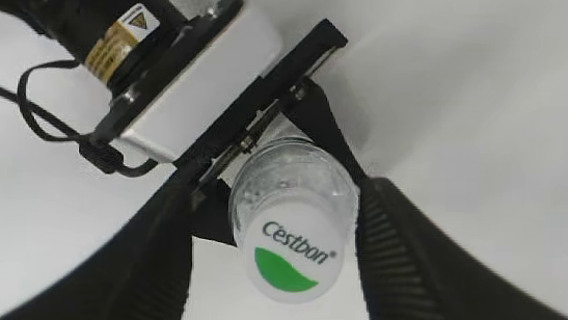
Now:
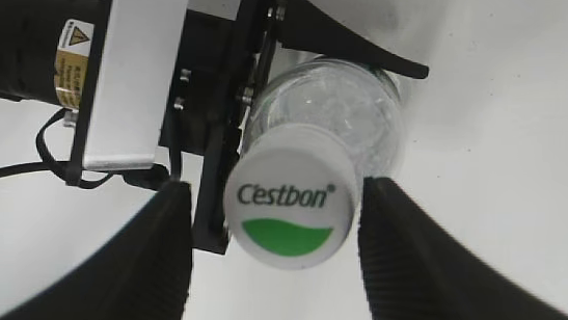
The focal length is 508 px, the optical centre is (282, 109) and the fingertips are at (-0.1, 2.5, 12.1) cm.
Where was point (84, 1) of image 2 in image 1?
out of view
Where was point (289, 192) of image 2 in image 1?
[302, 242]
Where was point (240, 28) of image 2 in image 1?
[263, 87]
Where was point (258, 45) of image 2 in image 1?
[265, 105]
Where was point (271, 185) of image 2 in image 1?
[291, 231]
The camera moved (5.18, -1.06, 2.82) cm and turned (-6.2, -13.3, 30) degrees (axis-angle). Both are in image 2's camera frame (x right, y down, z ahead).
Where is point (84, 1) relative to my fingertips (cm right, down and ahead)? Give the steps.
Match in image 1: out of view, so can't triangulate
Estimated depth ≈ 21.5 cm
Right of the camera = (x − centre x) × depth / focal length = (84 − 282) × 21.5 / 508 = -8.4 cm
Down from the camera = (y − centre y) × depth / focal length = (1 − 109) × 21.5 / 508 = -4.6 cm
From the fingertips = (right, down, depth) − fingertips = (-8.4, -4.6, 21.5) − (-0.1, 2.5, 12.1) = (-8.3, -7.1, 9.4) cm
Between the fingers? no
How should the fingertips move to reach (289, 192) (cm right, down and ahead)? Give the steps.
Match in image 1: (302, 242)
Lens distortion: small
With the camera's turn undone = (302, 242) rotated by (6.2, 13.3, -30) degrees = (469, 133)
Shift in x = 469 − 289 = 180 px
Pixels from centre = 469 − 282 = 187 px
Depth = (focal length × move right − pixels from centre × move ahead) / shift = (508 × 5.18 − 187 × 2.82) / 180 = (2631.44 − 527.34) / 180 = 2104.1 / 180 = 11.7 cm
Right of the camera = (x − centre x) × depth / focal length = (289 − 282) × 11.7 / 508 = 0.2 cm
Down from the camera = (y − centre y) × depth / focal length = (192 − 109) × 11.7 / 508 = 1.9 cm
From the fingertips = (right, down, depth) − fingertips = (0.2, 1.9, 11.7) − (-0.1, 2.5, 12.1) = (0.3, -0.6, -0.4) cm
Between the fingers? yes
